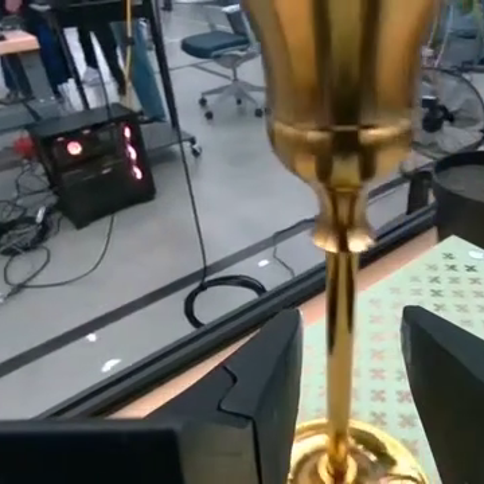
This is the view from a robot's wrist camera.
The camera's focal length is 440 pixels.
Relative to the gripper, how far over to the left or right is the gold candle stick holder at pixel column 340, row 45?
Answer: 0.5 cm to the left
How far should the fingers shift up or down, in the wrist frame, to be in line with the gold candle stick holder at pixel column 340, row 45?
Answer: 6.1 cm up
